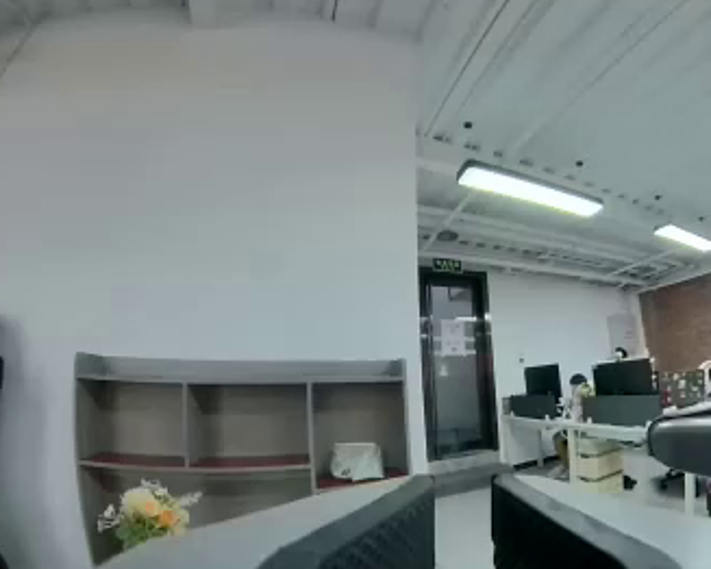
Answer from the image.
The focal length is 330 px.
Report the depth value at point 551,409. Reply in plain English. Approximately 8.6 feet.
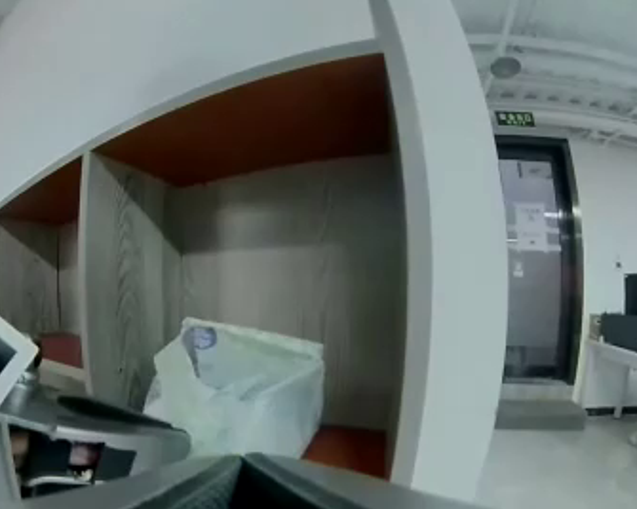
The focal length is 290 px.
Report the depth value at point 272,257. Reply in plain English. Approximately 0.9 feet.
